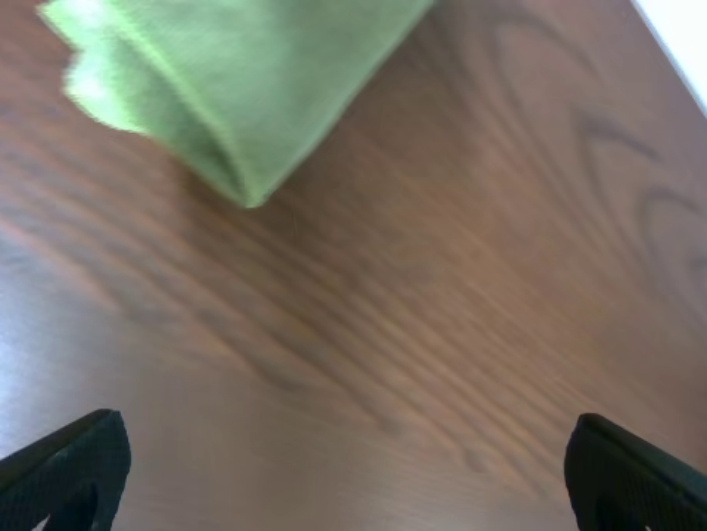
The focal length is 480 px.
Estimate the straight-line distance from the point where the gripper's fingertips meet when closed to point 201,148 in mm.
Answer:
133

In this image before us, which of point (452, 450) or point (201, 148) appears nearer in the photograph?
point (201, 148)

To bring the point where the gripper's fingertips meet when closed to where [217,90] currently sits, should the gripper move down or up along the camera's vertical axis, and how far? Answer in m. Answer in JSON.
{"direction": "up", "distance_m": 0.100}

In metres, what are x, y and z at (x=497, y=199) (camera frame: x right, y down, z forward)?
(0.093, -0.043, 0.313)

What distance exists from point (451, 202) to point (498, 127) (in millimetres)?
59

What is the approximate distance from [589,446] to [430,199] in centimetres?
21.3

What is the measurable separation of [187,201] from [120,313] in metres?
0.060

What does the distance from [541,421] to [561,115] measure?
22.5cm

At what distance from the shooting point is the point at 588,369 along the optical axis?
38.6 centimetres

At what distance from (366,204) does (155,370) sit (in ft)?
0.456

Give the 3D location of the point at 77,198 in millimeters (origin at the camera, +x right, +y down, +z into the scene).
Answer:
(-119, -29, 202)

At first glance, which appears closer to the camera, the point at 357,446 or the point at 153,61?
the point at 153,61

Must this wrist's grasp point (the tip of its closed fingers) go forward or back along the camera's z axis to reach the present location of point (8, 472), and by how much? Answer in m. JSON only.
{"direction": "back", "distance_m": 0.030}

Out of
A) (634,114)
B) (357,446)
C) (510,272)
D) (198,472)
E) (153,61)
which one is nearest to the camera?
(153,61)

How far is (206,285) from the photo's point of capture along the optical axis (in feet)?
0.767

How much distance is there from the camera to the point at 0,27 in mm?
181

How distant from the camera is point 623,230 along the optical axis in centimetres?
37.9

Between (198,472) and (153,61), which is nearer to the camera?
(153,61)

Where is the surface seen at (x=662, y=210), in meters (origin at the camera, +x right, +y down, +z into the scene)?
(0.255, -0.046, 0.399)

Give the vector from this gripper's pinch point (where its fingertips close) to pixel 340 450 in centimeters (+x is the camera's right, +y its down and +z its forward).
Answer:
(-0.5, 7.7, 19.1)

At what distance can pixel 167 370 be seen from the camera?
0.231 metres

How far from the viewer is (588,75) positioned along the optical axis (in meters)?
0.335

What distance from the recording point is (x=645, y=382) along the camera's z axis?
16.85 inches

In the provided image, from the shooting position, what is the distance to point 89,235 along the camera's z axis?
0.677ft

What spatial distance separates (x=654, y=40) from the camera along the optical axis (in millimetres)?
362

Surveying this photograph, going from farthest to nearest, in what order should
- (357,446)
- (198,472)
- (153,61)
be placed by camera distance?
1. (357,446)
2. (198,472)
3. (153,61)

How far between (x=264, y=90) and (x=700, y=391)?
511 millimetres
